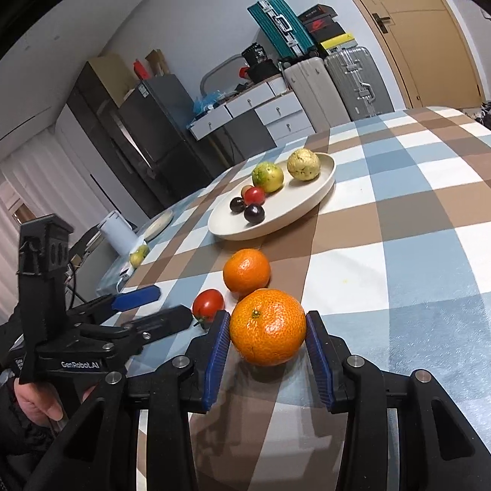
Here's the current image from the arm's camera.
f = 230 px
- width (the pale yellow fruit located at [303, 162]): 47 millimeters
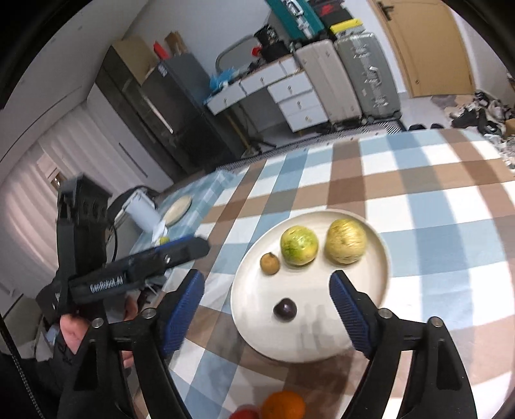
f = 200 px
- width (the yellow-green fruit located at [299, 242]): 48 millimeters
